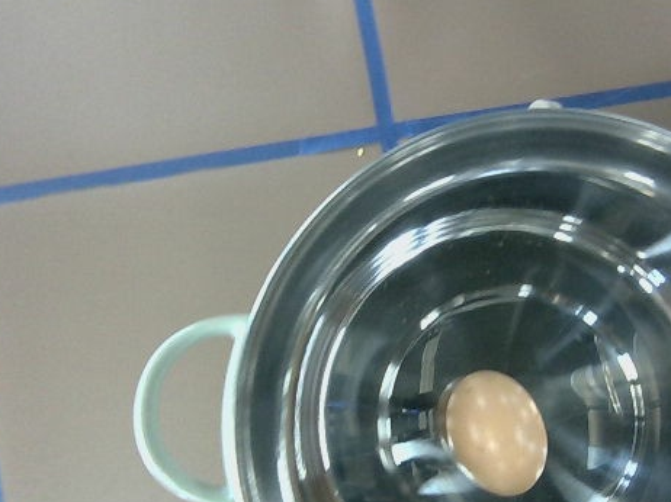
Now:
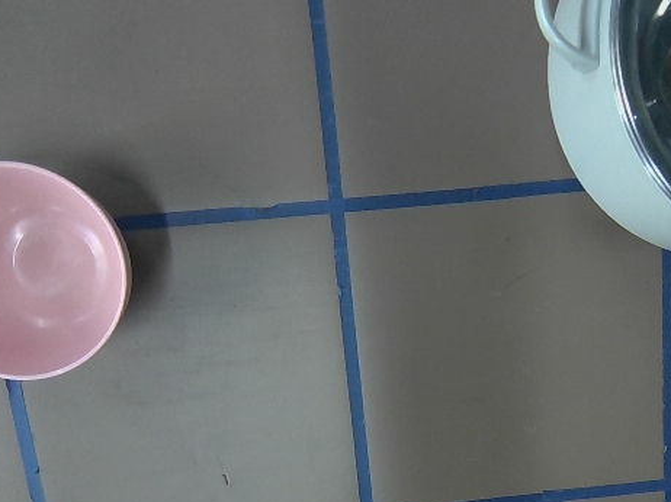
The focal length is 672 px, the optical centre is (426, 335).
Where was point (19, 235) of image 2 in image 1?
out of view
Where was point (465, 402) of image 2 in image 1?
out of view
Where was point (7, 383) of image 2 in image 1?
out of view
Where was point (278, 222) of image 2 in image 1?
out of view
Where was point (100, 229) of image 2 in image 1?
out of view
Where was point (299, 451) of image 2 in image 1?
out of view
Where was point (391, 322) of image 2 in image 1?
out of view
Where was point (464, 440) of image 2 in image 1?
out of view
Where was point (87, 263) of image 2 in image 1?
out of view
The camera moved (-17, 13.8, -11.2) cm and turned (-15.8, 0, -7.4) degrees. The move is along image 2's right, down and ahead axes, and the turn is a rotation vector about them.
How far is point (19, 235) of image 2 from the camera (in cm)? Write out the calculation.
Match in image 1: out of view, so can't triangulate
Depth by eye ≈ 44.7 cm
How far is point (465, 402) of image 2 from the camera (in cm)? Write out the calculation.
Match in image 1: out of view, so can't triangulate
Depth by eye ≈ 50.6 cm
